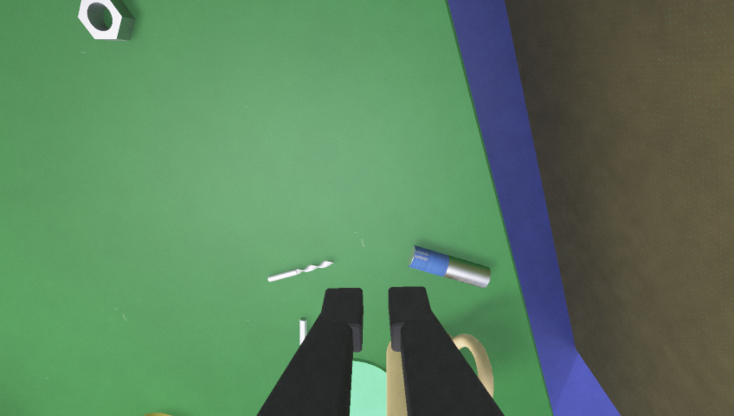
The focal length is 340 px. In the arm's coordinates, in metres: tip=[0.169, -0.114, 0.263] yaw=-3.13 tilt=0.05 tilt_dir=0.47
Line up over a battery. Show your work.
Battery: at (449, 267)
Spot straight below the gripper: (382, 157)
Offset right in the image ≈ 0.053 m
Offset up in the image ≈ -0.086 m
Image right, in the arm's axes = (cos(yaw), sin(yaw)) = (cos(-3.13), sin(-3.13)) = (-1.000, -0.012)
Image up, in the arm's axes = (-sin(yaw), cos(yaw)) = (0.012, -1.000)
Move = offset right × image right + offset up × image up = 0.053 × (-1.000, -0.012) + (-0.086) × (0.012, -1.000) = (-0.054, 0.085) m
Goal = tip + move = (0.169, -0.114) + (-0.054, 0.085) = (0.115, -0.029) m
Distance to move = √((-0.054)² + 0.085²) = 0.101 m
Lined up to begin with (within 0.02 m)? 0.101 ≥ 0.02, so no
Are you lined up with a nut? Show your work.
Nut: at (97, 22)
Spot straight below the gripper: (382, 157)
Offset right in the image ≈ -0.190 m
Offset up in the image ≈ 0.097 m
Image right, in the arm's axes = (cos(yaw), sin(yaw)) = (cos(-3.13), sin(-3.13)) = (-1.000, -0.012)
Image up, in the arm's axes = (-sin(yaw), cos(yaw)) = (0.012, -1.000)
Move = offset right × image right + offset up × image up = -0.190 × (-1.000, -0.012) + 0.097 × (0.012, -1.000) = (0.191, -0.095) m
Goal = tip + move = (0.169, -0.114) + (0.191, -0.095) = (0.360, -0.209) m
Distance to move = √(0.191² + (-0.095)²) = 0.213 m
Lined up (within 0.02 m)? 0.213 ≥ 0.02, so no
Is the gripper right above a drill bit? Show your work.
Drill bit: at (299, 270)
Spot straight below the gripper: (382, 157)
Offset right in the image ≈ -0.073 m
Offset up in the image ≈ -0.098 m
Image right, in the arm's axes = (cos(yaw), sin(yaw)) = (cos(-3.13), sin(-3.13)) = (-1.000, -0.012)
Image up, in the arm's axes = (-sin(yaw), cos(yaw)) = (0.012, -1.000)
Move = offset right × image right + offset up × image up = -0.073 × (-1.000, -0.012) + (-0.098) × (0.012, -1.000) = (0.072, 0.099) m
Goal = tip + move = (0.169, -0.114) + (0.072, 0.099) = (0.241, -0.015) m
Distance to move = √(0.072² + 0.099²) = 0.122 m
Lined up (within 0.02 m)? 0.122 ≥ 0.02, so no
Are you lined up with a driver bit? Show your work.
Driver bit: at (303, 328)
Spot straight below the gripper: (382, 157)
Offset right in the image ≈ -0.075 m
Offset up in the image ≈ -0.160 m
Image right, in the arm's axes = (cos(yaw), sin(yaw)) = (cos(-3.13), sin(-3.13)) = (-1.000, -0.012)
Image up, in the arm's axes = (-sin(yaw), cos(yaw)) = (0.012, -1.000)
Move = offset right × image right + offset up × image up = -0.075 × (-1.000, -0.012) + (-0.160) × (0.012, -1.000) = (0.073, 0.161) m
Goal = tip + move = (0.169, -0.114) + (0.073, 0.161) = (0.242, 0.047) m
Distance to move = √(0.073² + 0.161²) = 0.177 m
Lined up (within 0.02 m)? 0.177 ≥ 0.02, so no
